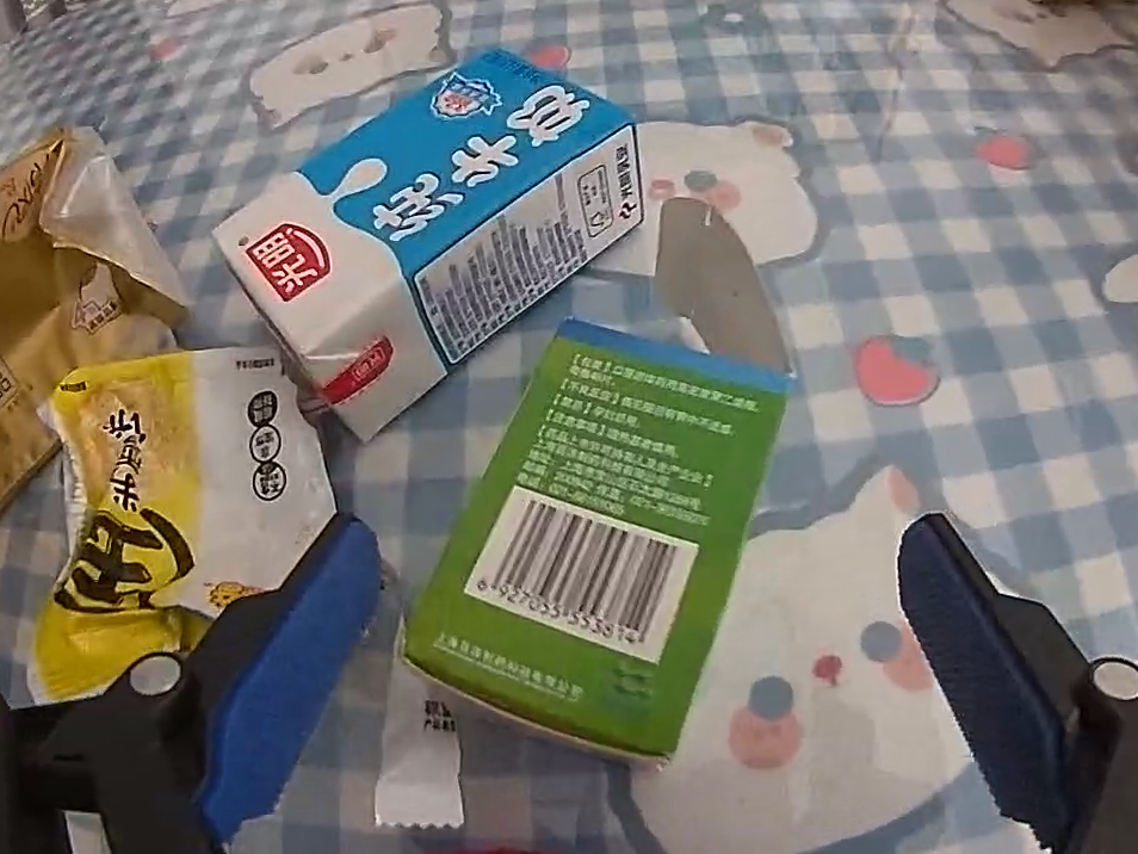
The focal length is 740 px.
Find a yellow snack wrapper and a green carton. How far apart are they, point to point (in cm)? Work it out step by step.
Yellow snack wrapper: at (162, 496), depth ~ 14.7 cm
Green carton: at (614, 523), depth ~ 11.8 cm
Difference in the image plane ~ 11.2 cm
Depth difference = 14.7 - 11.8 = 2.9 cm
Distance = sqrt(difference in the image plane**2 + depth difference**2) = sqrt(11.2**2 + 2.9**2) = 11.6 cm
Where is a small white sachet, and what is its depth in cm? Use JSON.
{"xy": [420, 771], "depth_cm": 10.8}
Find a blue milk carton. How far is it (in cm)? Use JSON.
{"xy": [437, 222], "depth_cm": 17.4}
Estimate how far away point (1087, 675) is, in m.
0.07
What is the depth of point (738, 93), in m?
0.27
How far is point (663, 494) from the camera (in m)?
0.12
